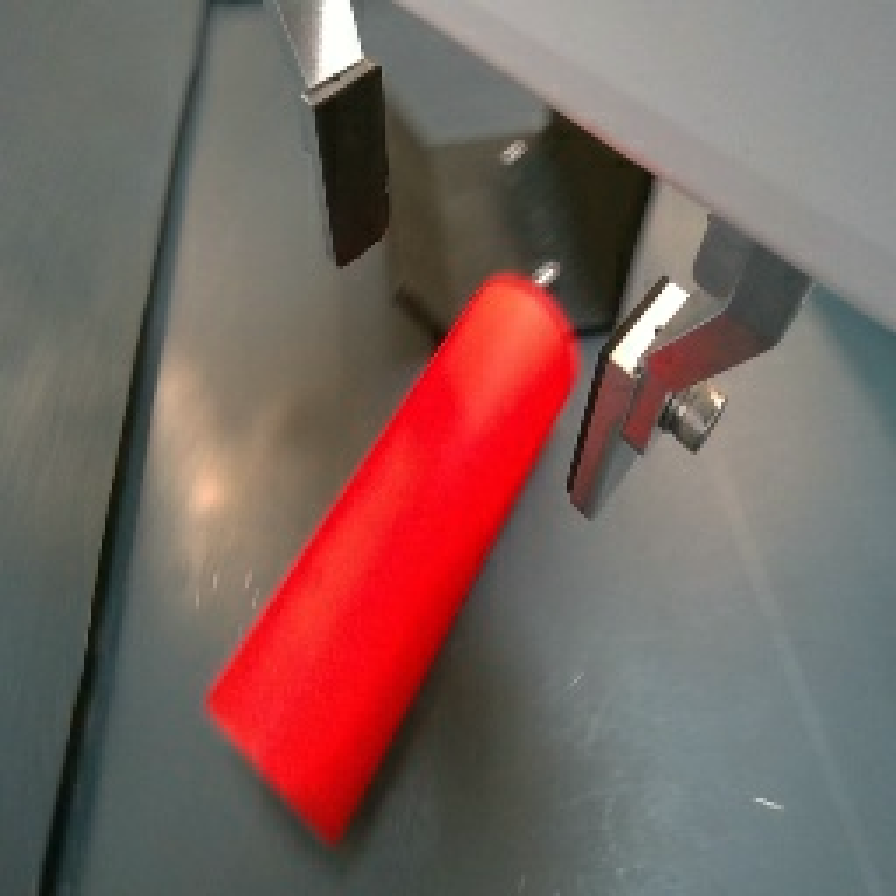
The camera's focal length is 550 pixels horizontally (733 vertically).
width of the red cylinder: 0.047 m
